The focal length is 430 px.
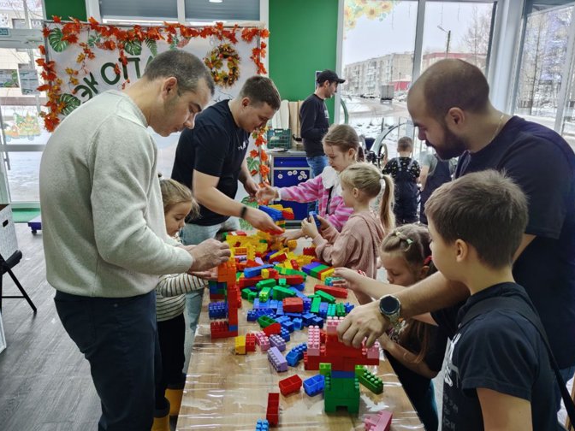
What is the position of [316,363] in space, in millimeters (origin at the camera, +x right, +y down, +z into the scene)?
(93, 484, 1384)

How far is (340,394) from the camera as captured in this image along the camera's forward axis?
3.97ft

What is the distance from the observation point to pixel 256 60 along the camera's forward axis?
4.82m

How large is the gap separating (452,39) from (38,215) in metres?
6.70

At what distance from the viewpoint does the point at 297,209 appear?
18.8ft

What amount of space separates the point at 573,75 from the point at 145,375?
5.52 meters

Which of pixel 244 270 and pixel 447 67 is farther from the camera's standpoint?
pixel 244 270

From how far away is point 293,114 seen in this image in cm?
609

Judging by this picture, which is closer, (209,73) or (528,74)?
(209,73)

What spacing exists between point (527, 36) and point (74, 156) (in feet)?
21.9

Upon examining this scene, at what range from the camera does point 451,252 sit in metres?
1.04

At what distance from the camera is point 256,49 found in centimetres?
479

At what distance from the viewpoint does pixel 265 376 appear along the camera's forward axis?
1.38 meters

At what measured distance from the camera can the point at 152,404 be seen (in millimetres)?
1522

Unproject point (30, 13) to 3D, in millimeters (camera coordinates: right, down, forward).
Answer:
(-3539, -2785, 5873)

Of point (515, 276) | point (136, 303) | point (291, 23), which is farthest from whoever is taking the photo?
point (291, 23)

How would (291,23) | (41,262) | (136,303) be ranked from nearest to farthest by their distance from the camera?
(136,303)
(41,262)
(291,23)

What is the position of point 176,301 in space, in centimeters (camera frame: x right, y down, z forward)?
(-52, 40, 200)

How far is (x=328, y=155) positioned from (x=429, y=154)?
237cm

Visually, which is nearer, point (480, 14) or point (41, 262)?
point (41, 262)

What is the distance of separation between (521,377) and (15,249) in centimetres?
379

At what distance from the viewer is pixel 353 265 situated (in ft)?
7.27

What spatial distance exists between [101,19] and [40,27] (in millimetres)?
902
